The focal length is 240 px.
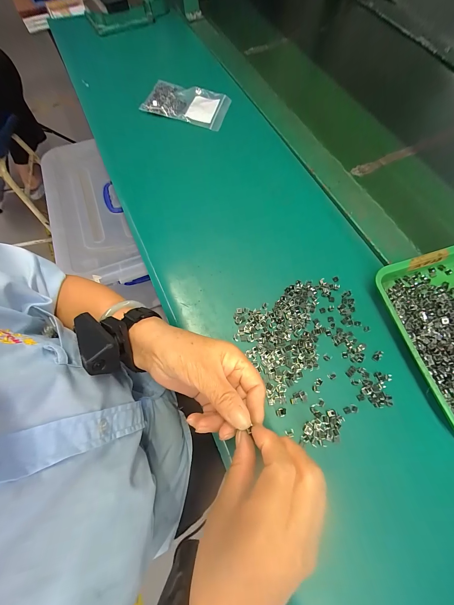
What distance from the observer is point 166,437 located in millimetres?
368

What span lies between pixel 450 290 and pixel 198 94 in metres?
0.542

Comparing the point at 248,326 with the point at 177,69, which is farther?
the point at 177,69

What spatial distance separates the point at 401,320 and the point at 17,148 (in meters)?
1.503

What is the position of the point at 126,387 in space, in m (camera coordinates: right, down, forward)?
(-0.112, 0.095, 0.269)

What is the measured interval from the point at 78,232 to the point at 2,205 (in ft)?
2.694

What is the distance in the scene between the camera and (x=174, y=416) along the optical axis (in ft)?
1.325

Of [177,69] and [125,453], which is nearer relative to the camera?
[125,453]

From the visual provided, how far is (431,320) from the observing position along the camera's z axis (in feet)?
0.948

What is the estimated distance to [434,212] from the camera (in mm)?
378

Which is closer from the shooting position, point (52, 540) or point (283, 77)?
point (52, 540)

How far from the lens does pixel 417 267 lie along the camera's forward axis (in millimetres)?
310

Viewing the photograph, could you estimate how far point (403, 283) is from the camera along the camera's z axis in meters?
0.316

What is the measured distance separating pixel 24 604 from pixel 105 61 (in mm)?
964

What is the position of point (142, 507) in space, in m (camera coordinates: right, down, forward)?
(-0.078, 0.189, 0.222)

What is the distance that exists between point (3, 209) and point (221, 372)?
162.1 centimetres

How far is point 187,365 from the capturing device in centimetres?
21.0

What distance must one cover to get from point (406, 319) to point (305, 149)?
12.61 inches

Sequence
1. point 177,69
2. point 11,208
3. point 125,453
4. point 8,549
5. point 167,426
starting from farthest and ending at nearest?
point 11,208, point 177,69, point 167,426, point 125,453, point 8,549

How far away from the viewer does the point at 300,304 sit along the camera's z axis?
0.311m

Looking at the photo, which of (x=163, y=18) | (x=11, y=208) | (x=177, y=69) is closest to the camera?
(x=163, y=18)

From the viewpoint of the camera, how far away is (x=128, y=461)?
0.231 m

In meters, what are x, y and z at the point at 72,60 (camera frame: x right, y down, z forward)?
(-0.417, -0.653, 0.652)
